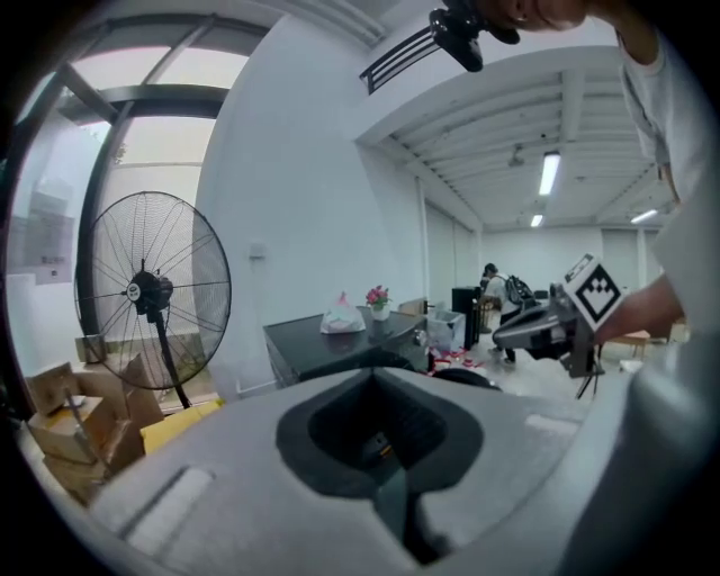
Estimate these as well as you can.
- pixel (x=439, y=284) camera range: 279.6 cm
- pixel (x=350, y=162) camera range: 133.0 cm
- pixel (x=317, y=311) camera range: 117.9 cm
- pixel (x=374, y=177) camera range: 153.8 cm
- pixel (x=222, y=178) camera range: 70.4 cm
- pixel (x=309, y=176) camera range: 108.6 cm
